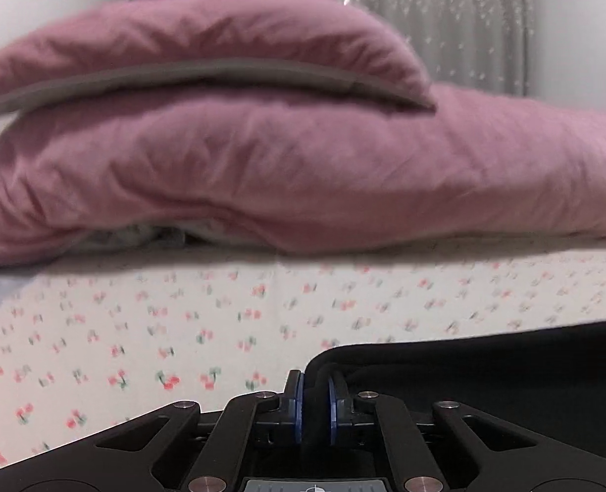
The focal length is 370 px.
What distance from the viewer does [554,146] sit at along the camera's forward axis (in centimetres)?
38.2

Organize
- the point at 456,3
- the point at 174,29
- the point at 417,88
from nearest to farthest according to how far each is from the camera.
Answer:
the point at 174,29 → the point at 417,88 → the point at 456,3

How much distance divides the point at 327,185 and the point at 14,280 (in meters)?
0.371

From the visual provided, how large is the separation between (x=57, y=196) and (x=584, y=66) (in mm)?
2373

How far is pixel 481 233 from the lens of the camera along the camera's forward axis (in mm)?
394

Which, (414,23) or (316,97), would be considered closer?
(316,97)

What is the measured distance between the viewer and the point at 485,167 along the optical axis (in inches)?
14.23

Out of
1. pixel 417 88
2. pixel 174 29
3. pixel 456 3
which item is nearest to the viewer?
pixel 174 29

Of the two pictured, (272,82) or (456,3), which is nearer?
(272,82)

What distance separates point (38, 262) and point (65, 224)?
8.2 centimetres

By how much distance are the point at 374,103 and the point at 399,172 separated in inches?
3.91

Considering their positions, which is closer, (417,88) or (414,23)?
(417,88)

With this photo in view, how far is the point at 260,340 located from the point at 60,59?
38.2 cm

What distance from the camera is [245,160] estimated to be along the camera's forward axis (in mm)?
346

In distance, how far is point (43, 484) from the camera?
47 mm

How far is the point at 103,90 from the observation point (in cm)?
36.4

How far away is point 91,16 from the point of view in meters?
0.334

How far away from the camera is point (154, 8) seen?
0.342 m

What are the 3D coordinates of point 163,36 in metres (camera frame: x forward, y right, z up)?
(0.331, -0.148, 0.227)

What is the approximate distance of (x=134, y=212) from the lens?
1.161 feet

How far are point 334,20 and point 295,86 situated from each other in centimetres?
9.3

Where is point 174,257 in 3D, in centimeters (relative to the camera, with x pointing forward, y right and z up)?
(38.9, -14.1, -1.0)

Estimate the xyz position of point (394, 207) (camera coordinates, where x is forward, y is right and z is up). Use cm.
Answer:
(35.6, 8.9, 3.9)
